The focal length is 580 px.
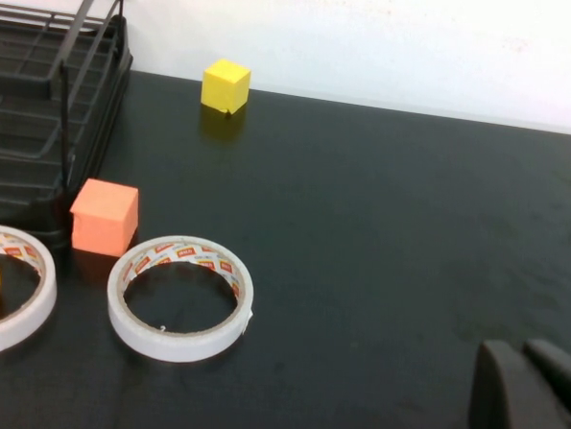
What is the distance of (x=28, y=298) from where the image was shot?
37.2cm

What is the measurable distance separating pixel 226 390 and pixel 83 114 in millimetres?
278

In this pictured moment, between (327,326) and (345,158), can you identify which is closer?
(327,326)

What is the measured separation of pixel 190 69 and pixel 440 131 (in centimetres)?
28.0

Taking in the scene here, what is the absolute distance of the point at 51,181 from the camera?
0.42 meters

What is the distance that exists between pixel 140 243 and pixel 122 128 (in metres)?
0.15

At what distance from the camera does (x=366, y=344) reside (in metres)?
0.40

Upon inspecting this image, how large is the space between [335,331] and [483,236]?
0.627ft

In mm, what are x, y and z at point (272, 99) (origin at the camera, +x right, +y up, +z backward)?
(-14, 122, -618)

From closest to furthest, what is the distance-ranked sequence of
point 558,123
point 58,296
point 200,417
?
1. point 200,417
2. point 58,296
3. point 558,123

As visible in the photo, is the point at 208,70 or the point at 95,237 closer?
the point at 95,237

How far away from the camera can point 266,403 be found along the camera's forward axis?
348mm

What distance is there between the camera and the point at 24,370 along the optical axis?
1.096 feet

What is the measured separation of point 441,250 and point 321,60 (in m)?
0.26

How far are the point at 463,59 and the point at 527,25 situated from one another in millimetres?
70

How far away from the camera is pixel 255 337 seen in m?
0.38

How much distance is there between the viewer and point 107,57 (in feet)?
1.79

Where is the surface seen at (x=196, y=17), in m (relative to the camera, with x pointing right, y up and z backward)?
(-0.090, 0.199, -0.597)

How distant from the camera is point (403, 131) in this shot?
62.6 centimetres

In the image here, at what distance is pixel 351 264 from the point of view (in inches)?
17.88

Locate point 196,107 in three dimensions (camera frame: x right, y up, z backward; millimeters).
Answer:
(-88, 106, -576)

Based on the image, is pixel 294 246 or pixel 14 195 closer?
pixel 14 195

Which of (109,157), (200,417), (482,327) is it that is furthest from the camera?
(109,157)
